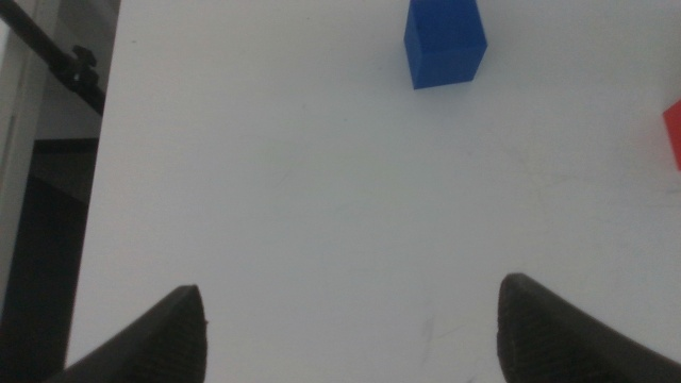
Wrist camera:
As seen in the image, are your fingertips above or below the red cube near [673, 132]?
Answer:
below
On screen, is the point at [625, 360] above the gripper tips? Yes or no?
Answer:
no
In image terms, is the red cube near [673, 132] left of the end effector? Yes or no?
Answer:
no
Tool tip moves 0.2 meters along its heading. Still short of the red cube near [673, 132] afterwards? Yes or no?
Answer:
yes
